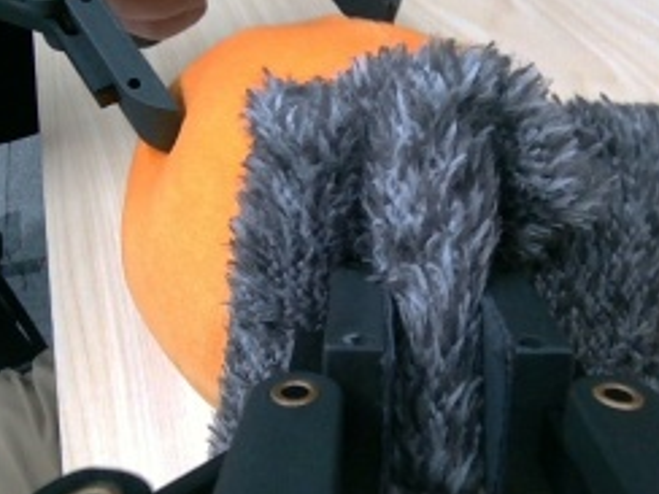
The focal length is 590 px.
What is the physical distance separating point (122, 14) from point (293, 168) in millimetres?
169

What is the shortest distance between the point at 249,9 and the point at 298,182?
0.32m

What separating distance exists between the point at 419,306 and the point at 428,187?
1.6cm

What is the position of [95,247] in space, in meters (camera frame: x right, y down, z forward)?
(-0.106, 0.000, 0.274)

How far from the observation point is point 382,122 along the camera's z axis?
0.08 metres

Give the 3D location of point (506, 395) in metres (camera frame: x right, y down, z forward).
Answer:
(0.021, 0.018, 0.068)

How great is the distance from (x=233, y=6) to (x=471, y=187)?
0.34m

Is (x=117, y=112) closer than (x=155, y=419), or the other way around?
(x=155, y=419)

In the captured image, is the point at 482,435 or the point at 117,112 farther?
the point at 117,112

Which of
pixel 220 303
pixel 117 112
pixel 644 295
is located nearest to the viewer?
pixel 644 295

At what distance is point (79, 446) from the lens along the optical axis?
21.0 cm

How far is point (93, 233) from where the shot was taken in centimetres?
28.1

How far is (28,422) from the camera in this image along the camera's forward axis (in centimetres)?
31.1

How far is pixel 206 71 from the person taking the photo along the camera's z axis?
154mm

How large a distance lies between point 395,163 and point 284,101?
0.058ft

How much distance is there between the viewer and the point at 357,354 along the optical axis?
2.69 inches

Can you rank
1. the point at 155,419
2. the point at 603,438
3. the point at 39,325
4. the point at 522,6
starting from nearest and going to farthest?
the point at 603,438 < the point at 155,419 < the point at 522,6 < the point at 39,325

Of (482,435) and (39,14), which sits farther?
(39,14)

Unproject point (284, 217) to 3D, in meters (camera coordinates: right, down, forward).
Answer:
(-0.006, -0.004, 0.084)

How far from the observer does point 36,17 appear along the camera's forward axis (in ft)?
0.52

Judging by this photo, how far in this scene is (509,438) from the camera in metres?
0.07

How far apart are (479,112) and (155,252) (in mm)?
99

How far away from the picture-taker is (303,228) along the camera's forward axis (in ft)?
0.27
